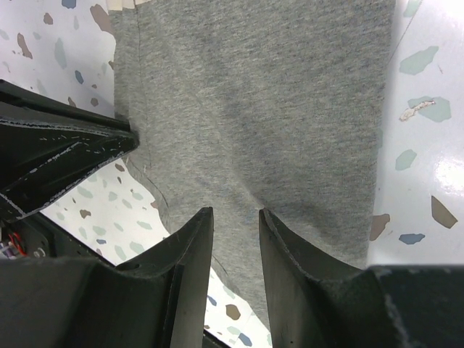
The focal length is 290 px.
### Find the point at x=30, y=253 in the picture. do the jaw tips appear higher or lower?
Higher.

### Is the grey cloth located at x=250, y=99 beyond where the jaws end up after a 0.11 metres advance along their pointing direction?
Nope.

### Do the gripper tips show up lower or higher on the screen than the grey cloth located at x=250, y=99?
Lower.

